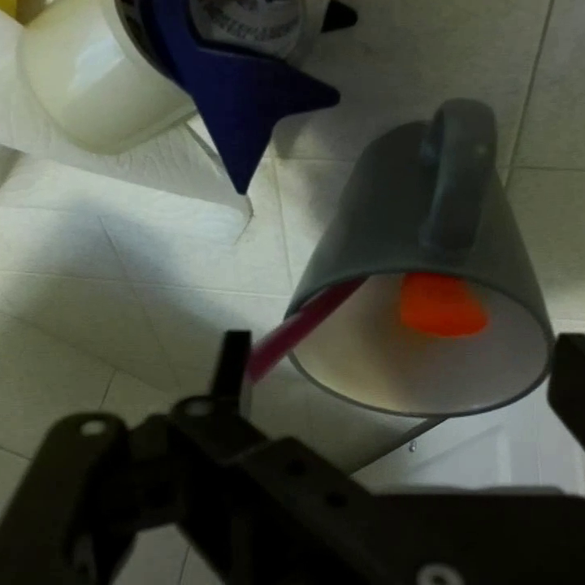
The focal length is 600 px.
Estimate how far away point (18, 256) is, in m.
0.389
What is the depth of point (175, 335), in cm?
43.2
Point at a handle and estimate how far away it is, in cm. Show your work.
Location: (458, 145)
Endpoints: (451, 250), (461, 99)
Size in the image = sqrt((461 - 451)**2 + (250 - 99)**2) = 151 px
Physical size ~ 4.5 cm
Depth = focal length * physical size / size in the image = 600 * 4.5 / 151 = 17.9 cm
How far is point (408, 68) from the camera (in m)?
0.236
